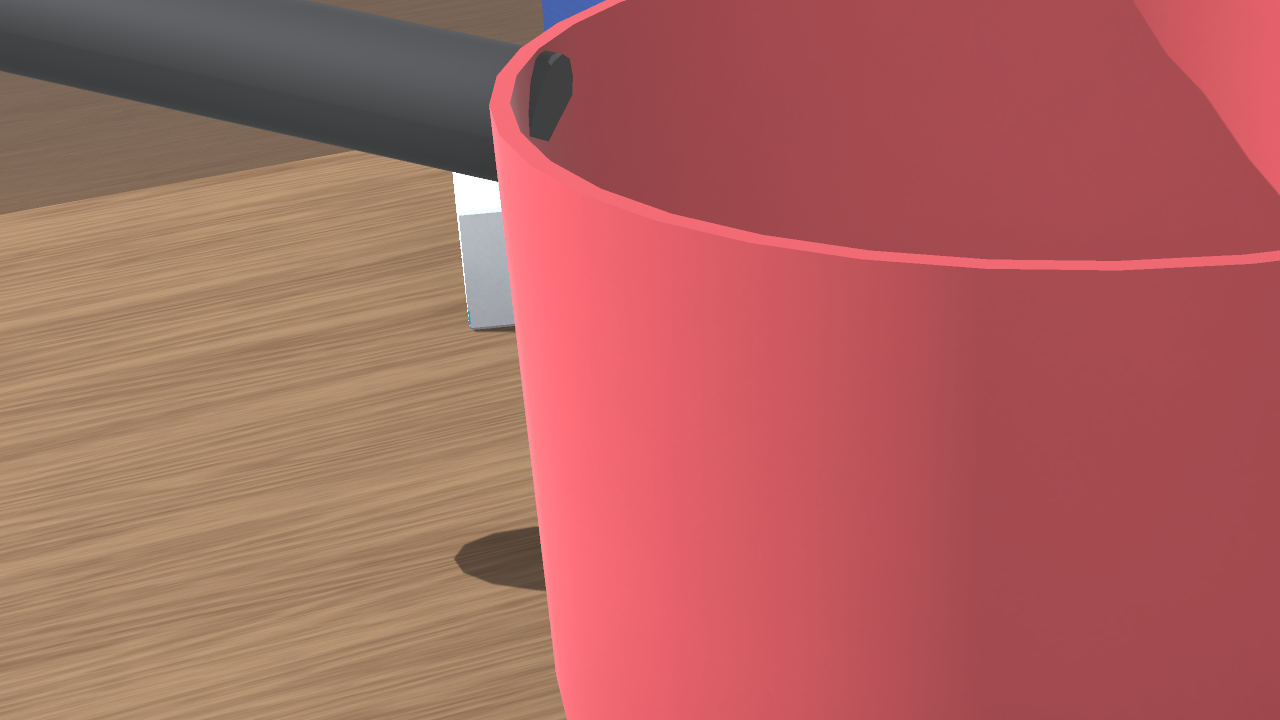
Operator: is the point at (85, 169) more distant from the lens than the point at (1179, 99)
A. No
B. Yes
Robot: B. Yes
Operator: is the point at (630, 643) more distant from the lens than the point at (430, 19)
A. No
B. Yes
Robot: A. No
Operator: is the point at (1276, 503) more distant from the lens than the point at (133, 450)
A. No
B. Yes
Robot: A. No
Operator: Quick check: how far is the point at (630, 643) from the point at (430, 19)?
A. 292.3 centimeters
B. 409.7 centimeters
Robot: B. 409.7 centimeters
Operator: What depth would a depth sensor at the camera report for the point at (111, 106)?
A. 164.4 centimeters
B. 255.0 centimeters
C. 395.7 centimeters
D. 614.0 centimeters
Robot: C. 395.7 centimeters
